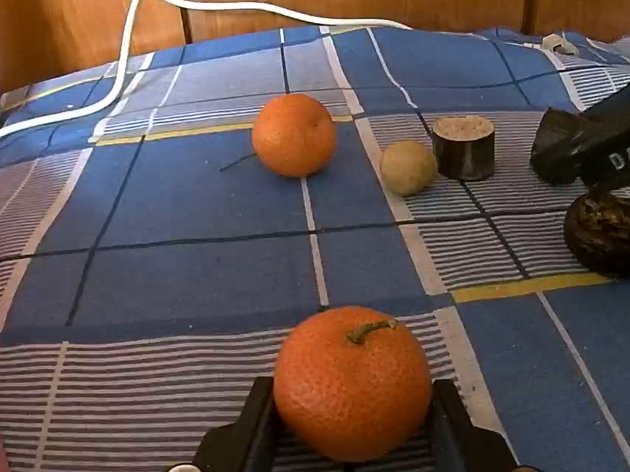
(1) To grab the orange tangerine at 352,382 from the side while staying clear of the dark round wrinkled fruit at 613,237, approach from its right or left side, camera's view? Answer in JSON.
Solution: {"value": "left"}
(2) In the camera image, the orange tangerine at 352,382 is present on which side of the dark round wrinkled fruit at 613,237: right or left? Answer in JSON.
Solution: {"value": "left"}
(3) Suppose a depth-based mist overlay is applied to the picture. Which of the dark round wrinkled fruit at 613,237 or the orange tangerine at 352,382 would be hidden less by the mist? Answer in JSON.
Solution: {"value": "the orange tangerine"}
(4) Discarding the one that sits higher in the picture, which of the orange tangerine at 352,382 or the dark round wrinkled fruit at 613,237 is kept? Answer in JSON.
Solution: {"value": "the orange tangerine"}
